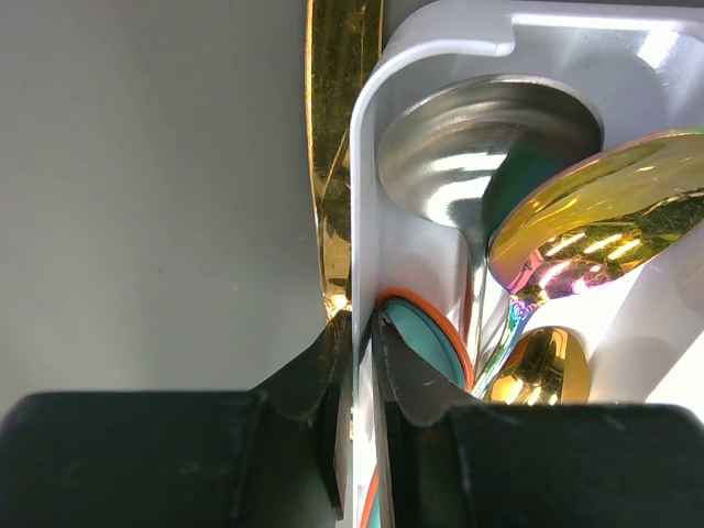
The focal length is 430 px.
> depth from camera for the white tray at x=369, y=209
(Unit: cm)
12.2 cm
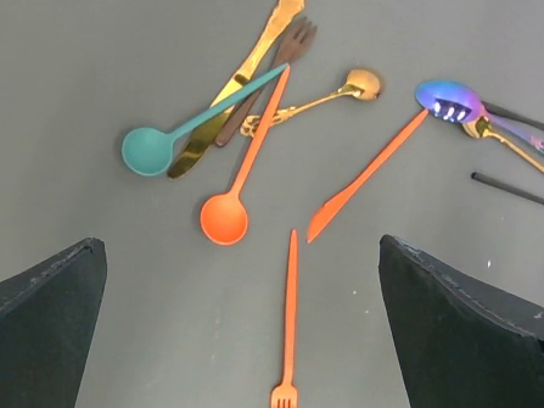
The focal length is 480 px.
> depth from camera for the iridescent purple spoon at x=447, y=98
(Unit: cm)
49.4 cm
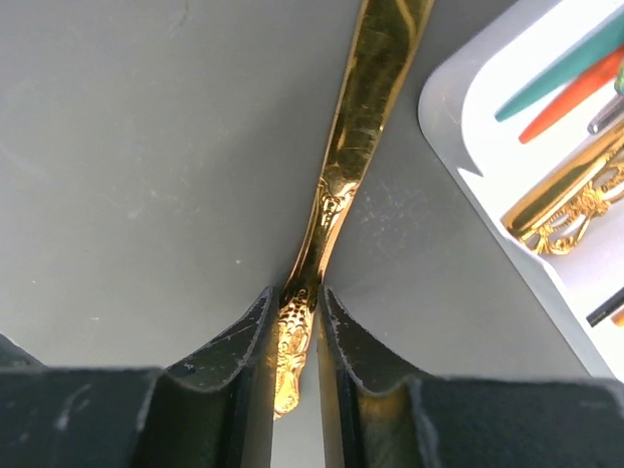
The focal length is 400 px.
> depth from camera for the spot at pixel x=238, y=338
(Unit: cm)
9.2 cm
